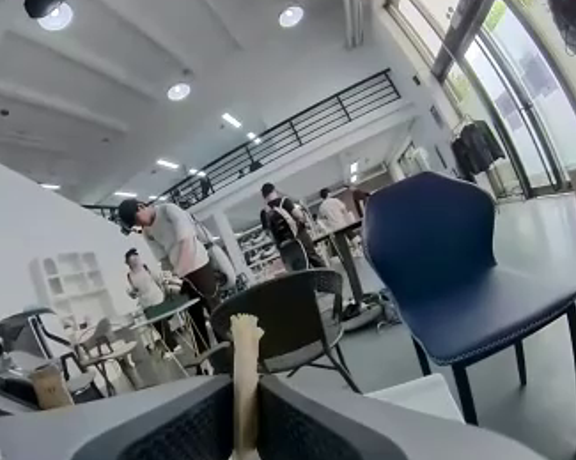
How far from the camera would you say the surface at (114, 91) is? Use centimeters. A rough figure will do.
I'd say 484 centimeters.
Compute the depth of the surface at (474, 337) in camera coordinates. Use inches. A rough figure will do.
That's 20 inches.
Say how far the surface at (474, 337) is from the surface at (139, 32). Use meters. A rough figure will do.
~6.24 meters
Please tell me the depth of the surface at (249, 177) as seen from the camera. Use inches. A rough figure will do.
About 246 inches.
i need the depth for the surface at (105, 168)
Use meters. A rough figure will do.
6.15 meters, roughly.
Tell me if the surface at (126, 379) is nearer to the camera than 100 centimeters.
No.
